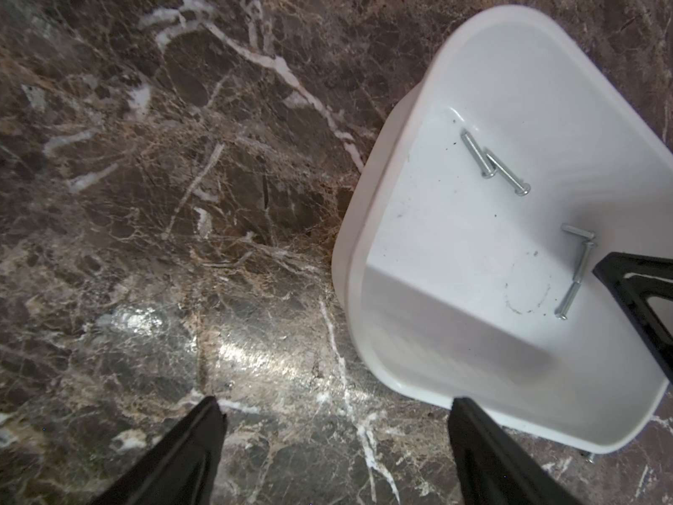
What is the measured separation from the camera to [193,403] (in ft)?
0.533

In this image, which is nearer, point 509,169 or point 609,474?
point 509,169

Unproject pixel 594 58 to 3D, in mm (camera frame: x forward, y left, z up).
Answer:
(215, -197, 138)

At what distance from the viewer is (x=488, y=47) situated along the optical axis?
0.123 metres

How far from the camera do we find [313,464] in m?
0.192

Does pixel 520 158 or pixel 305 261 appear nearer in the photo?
pixel 305 261

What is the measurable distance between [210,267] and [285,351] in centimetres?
6.5

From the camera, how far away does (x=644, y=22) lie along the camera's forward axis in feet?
0.736

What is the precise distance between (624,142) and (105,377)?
0.295 m

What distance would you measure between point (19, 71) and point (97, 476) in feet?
0.620

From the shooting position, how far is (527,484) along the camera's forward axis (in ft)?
0.212

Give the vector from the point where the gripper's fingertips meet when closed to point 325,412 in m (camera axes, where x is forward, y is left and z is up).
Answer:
(0.093, 0.007, -0.049)

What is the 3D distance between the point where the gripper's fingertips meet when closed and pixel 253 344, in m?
0.088

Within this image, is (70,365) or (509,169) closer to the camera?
(70,365)

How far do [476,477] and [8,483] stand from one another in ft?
0.717

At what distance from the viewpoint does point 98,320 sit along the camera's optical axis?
0.143 metres

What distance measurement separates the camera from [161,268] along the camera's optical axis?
0.484ft

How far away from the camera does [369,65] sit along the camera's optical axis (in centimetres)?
16.5

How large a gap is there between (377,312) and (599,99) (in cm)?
15.2

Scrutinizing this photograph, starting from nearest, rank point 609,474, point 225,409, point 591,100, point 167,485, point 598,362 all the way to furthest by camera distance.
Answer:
point 167,485
point 591,100
point 225,409
point 598,362
point 609,474

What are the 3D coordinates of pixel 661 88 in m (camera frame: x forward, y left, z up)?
(0.242, -0.279, 0.132)

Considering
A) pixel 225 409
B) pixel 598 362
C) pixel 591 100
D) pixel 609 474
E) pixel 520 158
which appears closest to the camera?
pixel 591 100

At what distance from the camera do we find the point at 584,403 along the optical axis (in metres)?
0.208

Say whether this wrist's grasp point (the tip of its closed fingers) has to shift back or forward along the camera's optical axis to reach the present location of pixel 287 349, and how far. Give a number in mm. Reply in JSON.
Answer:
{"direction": "forward", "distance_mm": 79}

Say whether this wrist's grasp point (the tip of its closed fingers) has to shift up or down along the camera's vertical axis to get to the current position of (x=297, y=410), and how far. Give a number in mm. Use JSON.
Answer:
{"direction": "down", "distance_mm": 45}

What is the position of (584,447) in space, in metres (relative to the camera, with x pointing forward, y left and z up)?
(0.171, -0.150, -0.111)

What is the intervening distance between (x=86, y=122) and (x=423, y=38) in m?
0.186
